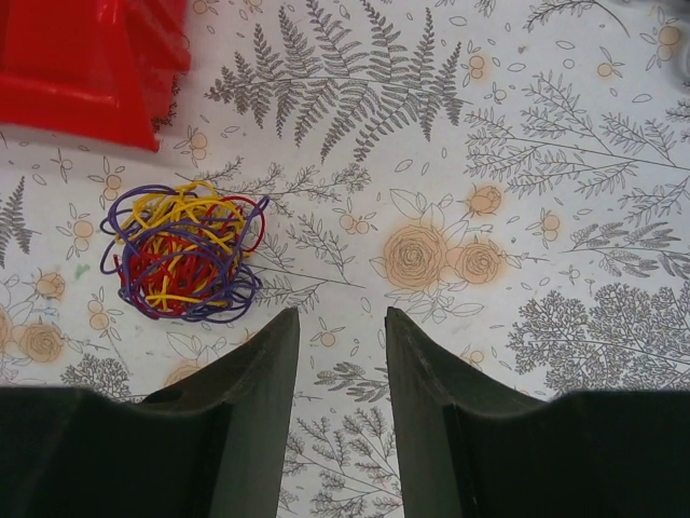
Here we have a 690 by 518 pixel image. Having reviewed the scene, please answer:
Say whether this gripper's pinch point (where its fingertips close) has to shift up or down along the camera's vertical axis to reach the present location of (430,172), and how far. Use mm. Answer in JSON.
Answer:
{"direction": "up", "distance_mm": 76}

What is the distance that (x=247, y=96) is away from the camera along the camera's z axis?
26.0 cm

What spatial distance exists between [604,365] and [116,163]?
0.341 m

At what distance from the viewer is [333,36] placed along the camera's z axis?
0.256m

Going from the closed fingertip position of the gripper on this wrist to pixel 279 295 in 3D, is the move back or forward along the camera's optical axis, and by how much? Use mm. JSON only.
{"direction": "forward", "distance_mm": 124}

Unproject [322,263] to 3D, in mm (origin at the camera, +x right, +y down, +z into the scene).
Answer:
(-14, 0, 271)

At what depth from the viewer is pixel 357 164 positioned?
26.4 cm

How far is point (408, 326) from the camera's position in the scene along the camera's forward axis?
121mm

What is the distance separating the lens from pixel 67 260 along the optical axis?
27.3cm

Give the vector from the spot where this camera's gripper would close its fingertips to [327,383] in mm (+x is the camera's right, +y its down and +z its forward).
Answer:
(-11, 60, 131)

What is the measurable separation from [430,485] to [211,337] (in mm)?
230

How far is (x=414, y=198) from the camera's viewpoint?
0.873ft

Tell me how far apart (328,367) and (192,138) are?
16.9 centimetres

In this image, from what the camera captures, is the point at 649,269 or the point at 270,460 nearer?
the point at 270,460

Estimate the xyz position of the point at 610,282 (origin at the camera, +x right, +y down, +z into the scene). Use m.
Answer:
(0.171, 0.012, 0.270)

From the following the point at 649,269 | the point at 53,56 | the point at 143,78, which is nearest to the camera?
the point at 143,78

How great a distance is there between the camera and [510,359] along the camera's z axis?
10.88 inches

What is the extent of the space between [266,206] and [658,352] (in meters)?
0.271

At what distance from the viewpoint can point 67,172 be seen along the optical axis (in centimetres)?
26.6

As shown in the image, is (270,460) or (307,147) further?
(307,147)

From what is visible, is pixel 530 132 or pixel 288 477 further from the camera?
pixel 288 477

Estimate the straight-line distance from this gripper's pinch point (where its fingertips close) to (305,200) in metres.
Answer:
0.134

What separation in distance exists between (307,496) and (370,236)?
18.3 cm

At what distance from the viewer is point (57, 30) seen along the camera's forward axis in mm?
242

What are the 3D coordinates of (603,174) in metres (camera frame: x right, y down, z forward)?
(0.161, -0.056, 0.263)

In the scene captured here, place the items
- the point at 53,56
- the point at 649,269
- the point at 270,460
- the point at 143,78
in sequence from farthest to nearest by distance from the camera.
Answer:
the point at 649,269 > the point at 53,56 > the point at 143,78 > the point at 270,460

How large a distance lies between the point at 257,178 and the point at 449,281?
138 millimetres
